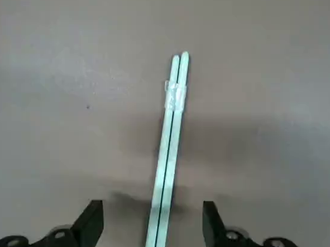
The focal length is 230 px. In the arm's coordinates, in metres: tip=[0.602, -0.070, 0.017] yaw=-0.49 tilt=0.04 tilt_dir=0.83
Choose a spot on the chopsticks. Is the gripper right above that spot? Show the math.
Chopsticks: pixel (166, 161)
Where the gripper would land: (155, 199)
Error right in the picture: about 0.009 m
Error up in the picture: about 0.028 m
Picture right, in the arm's axes = (cos(yaw), sin(yaw)) = (cos(-0.49), sin(-0.49)) = (0.882, -0.471)
Picture up, in the arm's axes = (-sin(yaw), cos(yaw)) = (0.471, 0.882)
Move = error right * picture right + error up * picture up = 0.009 * (0.882, -0.471) + 0.028 * (0.471, 0.882) = (0.021, 0.020) m
Target = tip + move = (0.602, -0.070) + (0.021, 0.020) = (0.623, -0.050) m
Length of the move = sqrt(0.021^2 + 0.020^2) = 0.029 m
Lined up (within 0.02 m)? 0.029 >= 0.02, so no
